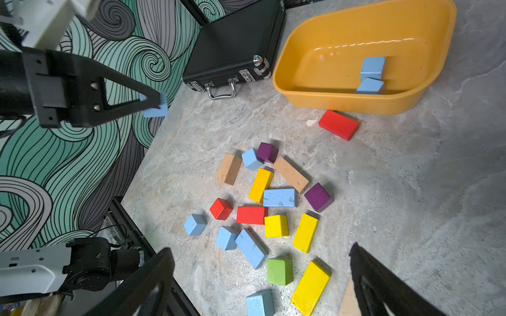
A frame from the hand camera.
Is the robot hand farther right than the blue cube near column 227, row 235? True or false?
true
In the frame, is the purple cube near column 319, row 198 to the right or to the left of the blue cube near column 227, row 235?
right
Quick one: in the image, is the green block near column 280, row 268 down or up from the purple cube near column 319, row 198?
down
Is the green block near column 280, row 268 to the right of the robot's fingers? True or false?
true
